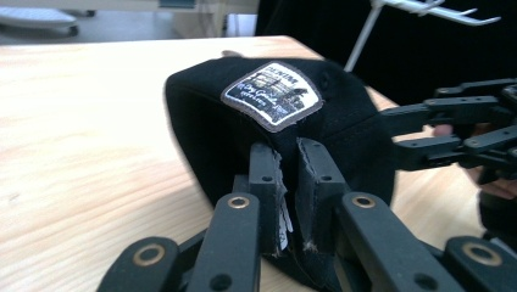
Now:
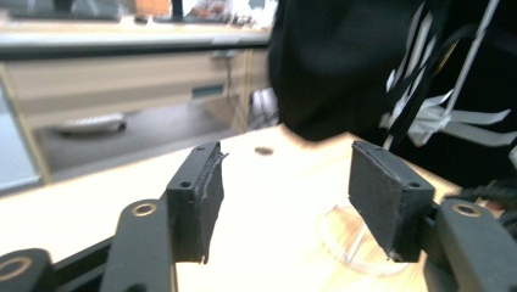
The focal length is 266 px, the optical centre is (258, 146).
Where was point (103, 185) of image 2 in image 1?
[42, 56]
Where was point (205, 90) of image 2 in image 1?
[174, 1]
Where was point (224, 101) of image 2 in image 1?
[196, 19]
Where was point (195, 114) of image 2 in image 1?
[162, 32]
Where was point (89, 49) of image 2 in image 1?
out of view
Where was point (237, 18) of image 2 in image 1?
out of view
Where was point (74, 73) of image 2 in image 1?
out of view
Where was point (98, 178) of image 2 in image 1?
[36, 48]
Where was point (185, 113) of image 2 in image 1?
[150, 29]
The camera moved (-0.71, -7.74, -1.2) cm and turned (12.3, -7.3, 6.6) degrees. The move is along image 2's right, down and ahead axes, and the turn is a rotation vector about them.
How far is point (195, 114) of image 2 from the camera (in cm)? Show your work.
Same point in image 1: (162, 32)
Lens distortion: small
Without the rotation = (162, 32) rotated by (-12.3, 7.3, -6.6) degrees = (195, 106)
Shift in y = 106 − 114 = -8 px, too small to triangulate
Estimated depth ≈ 219.0 cm
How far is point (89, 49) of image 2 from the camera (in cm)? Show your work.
Same point in image 1: out of view, so can't triangulate
Estimated depth ≈ 95.9 cm
